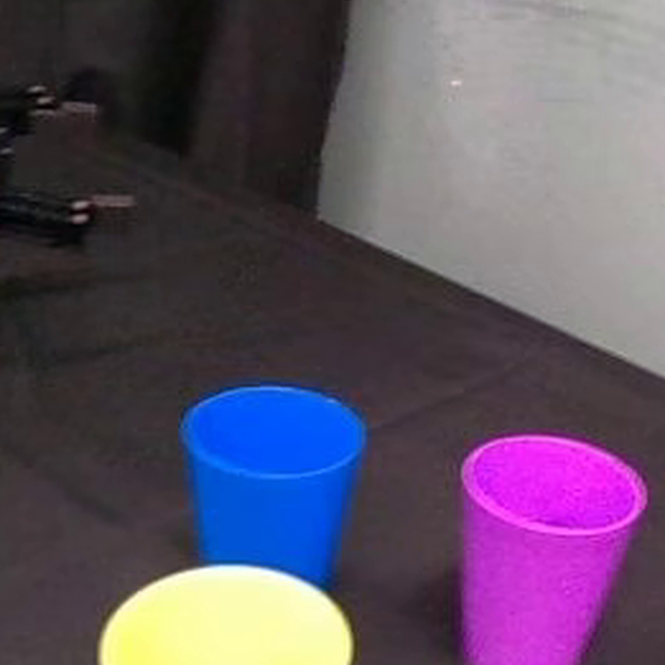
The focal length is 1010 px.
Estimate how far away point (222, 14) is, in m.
0.99
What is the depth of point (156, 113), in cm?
99.9
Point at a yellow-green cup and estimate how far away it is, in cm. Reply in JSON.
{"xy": [222, 656], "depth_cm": 30.0}
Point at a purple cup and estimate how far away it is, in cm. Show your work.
Position in the image: (551, 503)
Edge pixels: (462, 564), (617, 564)
Apparent size = 617 − 462 = 155 px
Physical size ≈ 5.5 cm
Distance from the camera = focal length × physical size / apparent size = 1010 × 5.5 / 155 = 35.8 cm
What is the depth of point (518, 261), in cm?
102.3
